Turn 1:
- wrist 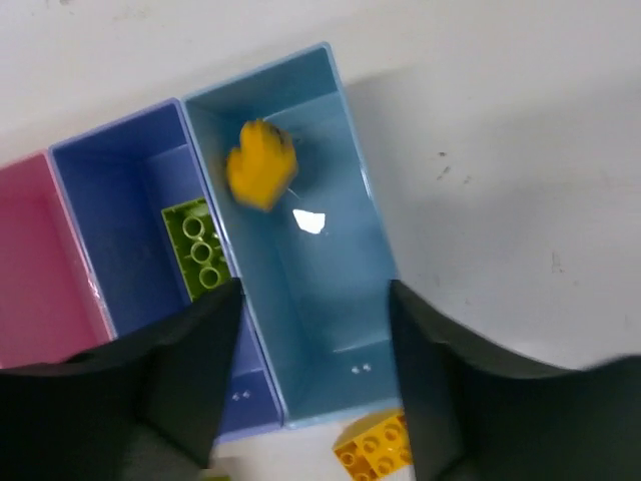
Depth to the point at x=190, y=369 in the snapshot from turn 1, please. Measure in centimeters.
9.3 cm

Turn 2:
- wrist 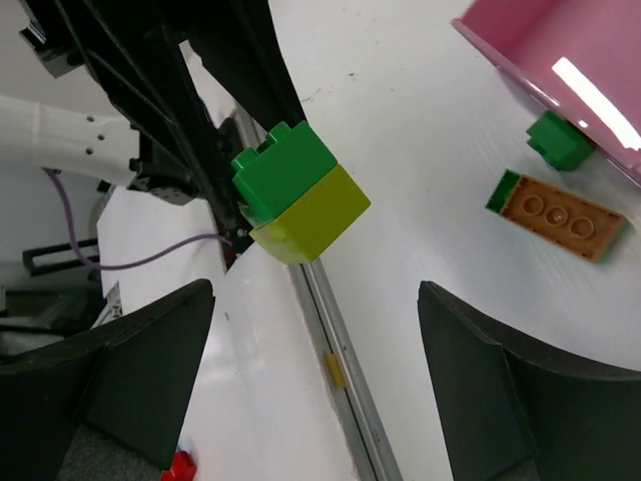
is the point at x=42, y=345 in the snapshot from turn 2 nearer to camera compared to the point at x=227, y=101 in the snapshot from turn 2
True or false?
false

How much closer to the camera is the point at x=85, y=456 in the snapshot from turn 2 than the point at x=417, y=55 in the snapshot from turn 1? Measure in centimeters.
15.9 cm

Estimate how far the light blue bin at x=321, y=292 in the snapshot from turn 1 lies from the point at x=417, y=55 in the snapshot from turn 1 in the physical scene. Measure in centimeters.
15.6 cm

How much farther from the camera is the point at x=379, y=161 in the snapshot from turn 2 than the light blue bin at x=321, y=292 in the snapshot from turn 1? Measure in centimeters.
13.2 cm

